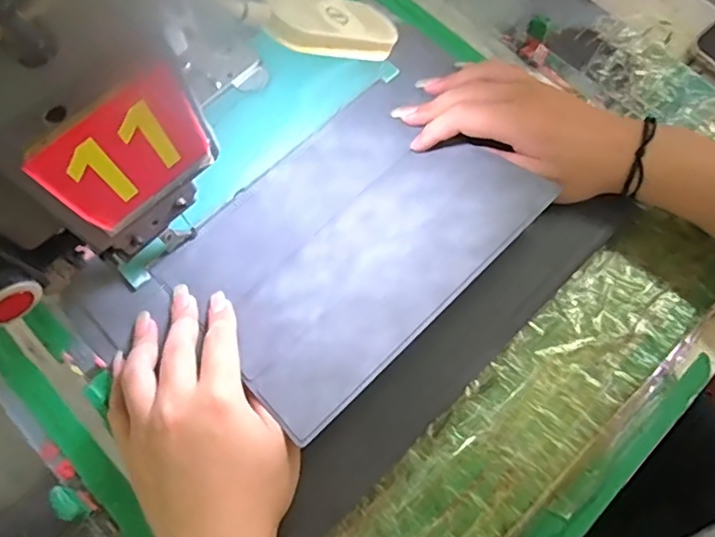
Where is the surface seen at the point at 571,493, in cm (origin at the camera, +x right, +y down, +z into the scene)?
(13.9, 14.5, 38.0)

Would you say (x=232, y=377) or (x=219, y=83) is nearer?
(x=232, y=377)

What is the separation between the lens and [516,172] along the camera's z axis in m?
0.397

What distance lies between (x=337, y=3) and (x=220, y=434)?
0.238 m

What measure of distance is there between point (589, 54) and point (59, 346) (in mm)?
466

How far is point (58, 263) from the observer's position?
0.300 meters

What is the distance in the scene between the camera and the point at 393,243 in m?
0.395

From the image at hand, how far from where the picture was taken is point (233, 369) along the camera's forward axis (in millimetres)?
355

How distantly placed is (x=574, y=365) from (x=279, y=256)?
217 mm

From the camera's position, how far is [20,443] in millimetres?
385

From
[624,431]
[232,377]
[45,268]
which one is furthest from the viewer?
[624,431]

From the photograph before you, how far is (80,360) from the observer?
1.316 feet

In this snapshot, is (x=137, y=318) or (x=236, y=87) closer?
(x=137, y=318)

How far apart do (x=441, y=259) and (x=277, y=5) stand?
0.599 ft

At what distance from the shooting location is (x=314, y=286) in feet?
1.299

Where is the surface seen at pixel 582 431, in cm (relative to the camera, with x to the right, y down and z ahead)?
(14.7, 10.6, 38.2)

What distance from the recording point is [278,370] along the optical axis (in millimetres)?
364

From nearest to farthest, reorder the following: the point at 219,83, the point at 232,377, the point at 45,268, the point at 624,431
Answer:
the point at 45,268 < the point at 232,377 < the point at 624,431 < the point at 219,83

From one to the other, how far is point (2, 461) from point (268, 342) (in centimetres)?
18.7

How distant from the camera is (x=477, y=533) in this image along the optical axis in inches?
14.38

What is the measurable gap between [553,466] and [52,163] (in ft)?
1.085

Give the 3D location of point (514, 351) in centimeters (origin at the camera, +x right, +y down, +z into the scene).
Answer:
(10.8, 5.7, 40.1)

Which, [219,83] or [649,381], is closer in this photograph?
[649,381]
